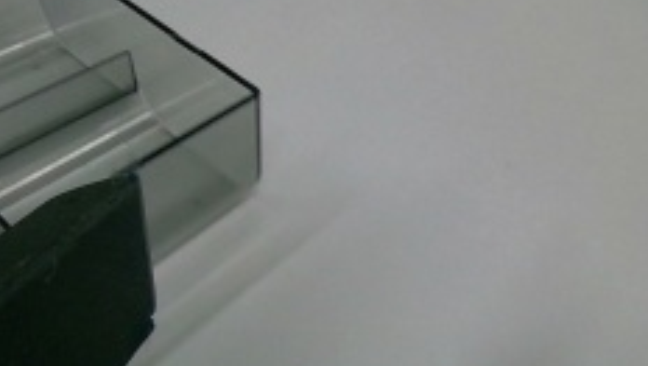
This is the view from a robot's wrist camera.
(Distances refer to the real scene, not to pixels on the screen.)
From the spot at pixel 121,26 to the spot at pixel 593,32 it is 20.5 centimetres.
From the viewpoint of this photo, the spot at pixel 364,96 is 23.5 centimetres away.
The z-distance from the camera to the spot at pixel 593,32 is 27.0 centimetres.
The camera is separated from the spot at pixel 51,185 by 19.4 centimetres.
